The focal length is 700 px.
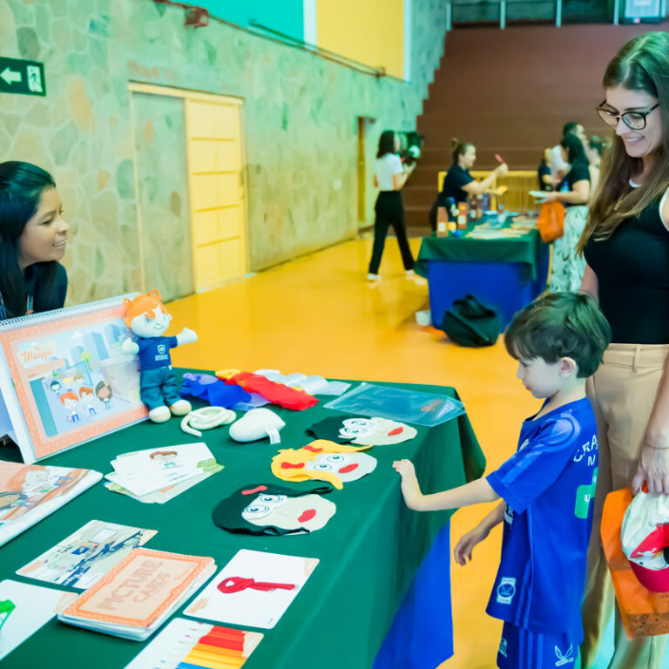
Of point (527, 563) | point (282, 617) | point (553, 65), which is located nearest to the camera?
point (282, 617)

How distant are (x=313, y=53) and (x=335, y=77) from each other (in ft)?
2.94

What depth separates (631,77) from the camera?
139cm

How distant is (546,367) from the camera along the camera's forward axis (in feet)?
4.35

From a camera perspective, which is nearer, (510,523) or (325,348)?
(510,523)

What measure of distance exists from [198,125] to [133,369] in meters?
5.60

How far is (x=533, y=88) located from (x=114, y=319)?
13.9 m

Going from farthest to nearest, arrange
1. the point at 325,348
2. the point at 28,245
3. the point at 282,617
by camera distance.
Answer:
the point at 325,348 → the point at 28,245 → the point at 282,617

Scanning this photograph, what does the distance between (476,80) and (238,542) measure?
1481 cm

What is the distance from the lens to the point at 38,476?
1.34 m

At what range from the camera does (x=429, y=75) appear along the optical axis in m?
15.3

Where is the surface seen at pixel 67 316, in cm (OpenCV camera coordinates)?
(-59, -4, 155)

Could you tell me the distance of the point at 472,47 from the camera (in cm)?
1539

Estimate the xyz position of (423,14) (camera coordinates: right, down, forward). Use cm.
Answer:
(185, -663, 1444)

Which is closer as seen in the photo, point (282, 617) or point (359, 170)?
point (282, 617)

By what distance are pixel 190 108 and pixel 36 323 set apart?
5.57m

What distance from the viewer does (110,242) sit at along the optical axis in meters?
5.66

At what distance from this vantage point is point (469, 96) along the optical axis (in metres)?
14.1

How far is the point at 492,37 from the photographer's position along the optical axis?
1530cm

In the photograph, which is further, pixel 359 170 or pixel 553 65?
pixel 553 65

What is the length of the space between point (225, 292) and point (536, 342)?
594 cm

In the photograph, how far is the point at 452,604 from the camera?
6.99 feet

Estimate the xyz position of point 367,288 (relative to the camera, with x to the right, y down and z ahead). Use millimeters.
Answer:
(336, -471, 7180)
